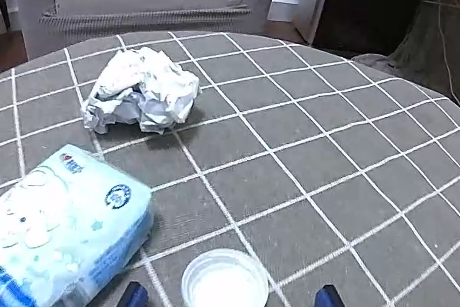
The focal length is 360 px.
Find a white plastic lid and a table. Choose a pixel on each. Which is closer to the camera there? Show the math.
White plastic lid: pixel (225, 290), depth ≈ 13.0 cm
Table: pixel (350, 185), depth ≈ 18.1 cm
Compare the depths: 13.0 < 18.1
Closer to the camera: white plastic lid
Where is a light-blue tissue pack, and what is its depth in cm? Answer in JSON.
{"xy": [53, 245], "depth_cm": 11.6}
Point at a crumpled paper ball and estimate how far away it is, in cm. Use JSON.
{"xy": [142, 90], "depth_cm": 15.8}
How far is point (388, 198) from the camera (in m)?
0.18
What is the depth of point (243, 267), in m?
0.13
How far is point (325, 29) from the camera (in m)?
1.34
